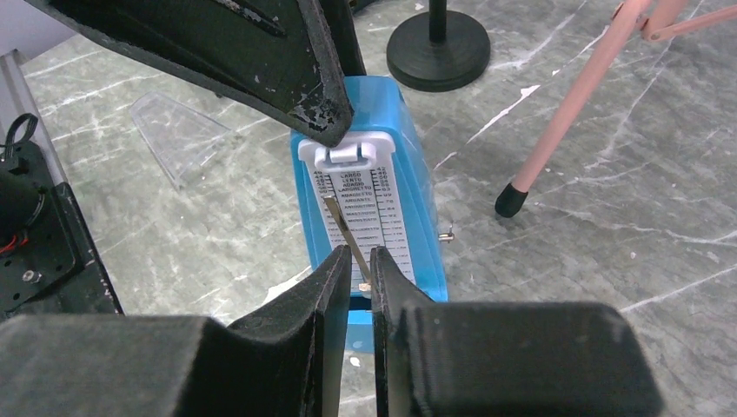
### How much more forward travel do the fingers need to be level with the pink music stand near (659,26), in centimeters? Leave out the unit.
24.5

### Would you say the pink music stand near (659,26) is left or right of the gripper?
right

